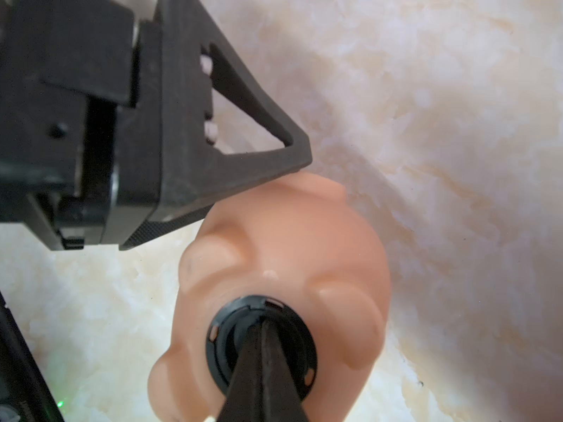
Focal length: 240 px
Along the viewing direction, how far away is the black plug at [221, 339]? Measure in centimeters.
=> 8.4
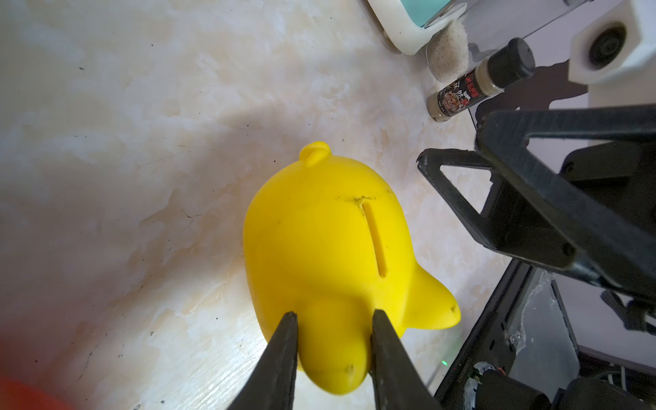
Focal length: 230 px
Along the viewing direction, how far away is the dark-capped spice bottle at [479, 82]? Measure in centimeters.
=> 25.6
